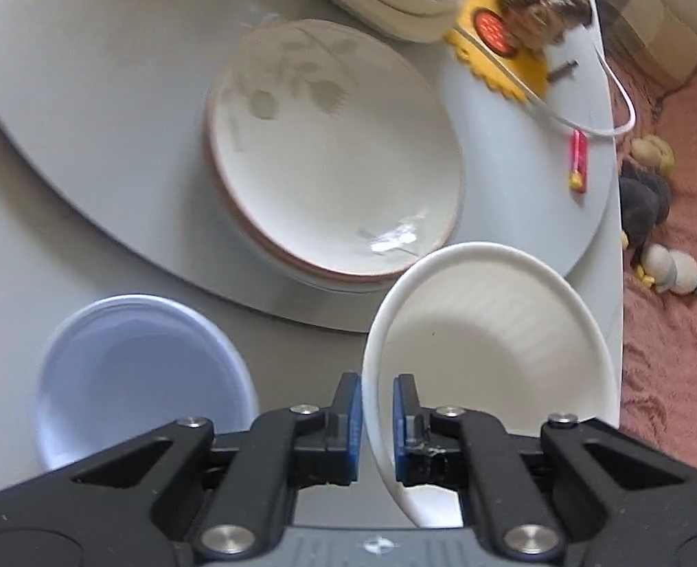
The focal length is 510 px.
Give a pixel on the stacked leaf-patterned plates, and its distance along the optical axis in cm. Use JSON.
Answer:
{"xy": [334, 159], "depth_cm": 34.7}

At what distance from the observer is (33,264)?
0.906 feet

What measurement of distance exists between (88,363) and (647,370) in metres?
1.303

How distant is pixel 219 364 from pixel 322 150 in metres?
0.159

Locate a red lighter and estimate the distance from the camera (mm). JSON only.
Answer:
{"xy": [578, 160], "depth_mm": 529}

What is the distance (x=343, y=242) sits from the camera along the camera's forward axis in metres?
0.324

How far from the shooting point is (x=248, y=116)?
31.6cm

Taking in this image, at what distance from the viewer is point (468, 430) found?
10.3 cm

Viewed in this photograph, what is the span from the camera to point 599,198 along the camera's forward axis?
1.801ft

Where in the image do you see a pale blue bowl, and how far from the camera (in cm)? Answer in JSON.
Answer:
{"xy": [135, 379], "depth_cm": 29.2}

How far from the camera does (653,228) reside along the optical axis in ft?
4.098

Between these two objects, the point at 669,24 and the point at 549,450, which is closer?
the point at 549,450

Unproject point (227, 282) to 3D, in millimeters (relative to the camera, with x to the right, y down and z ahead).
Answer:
(-76, -1, 320)

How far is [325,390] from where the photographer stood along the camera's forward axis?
35.1 centimetres

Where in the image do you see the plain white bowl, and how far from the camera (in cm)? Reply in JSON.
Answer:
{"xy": [492, 337], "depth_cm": 19.9}

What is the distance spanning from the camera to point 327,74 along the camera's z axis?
351 millimetres

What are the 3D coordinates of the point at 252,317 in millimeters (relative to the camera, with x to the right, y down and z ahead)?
(-63, 22, 336)

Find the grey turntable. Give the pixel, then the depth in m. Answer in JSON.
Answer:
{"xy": [60, 62], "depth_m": 0.286}

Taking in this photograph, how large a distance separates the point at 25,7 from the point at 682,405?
1.562 m

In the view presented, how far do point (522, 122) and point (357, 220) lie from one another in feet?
0.881

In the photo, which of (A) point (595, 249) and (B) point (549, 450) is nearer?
(B) point (549, 450)

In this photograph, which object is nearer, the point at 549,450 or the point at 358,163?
the point at 549,450
